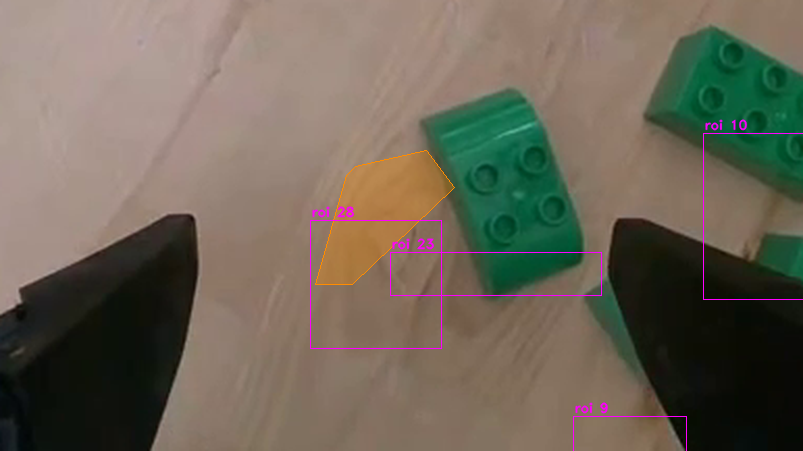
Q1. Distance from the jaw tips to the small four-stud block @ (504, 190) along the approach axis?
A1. 3.7 inches.

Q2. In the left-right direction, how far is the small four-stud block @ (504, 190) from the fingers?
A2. 1.6 inches to the right.

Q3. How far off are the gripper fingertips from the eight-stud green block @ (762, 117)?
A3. 6.5 inches.

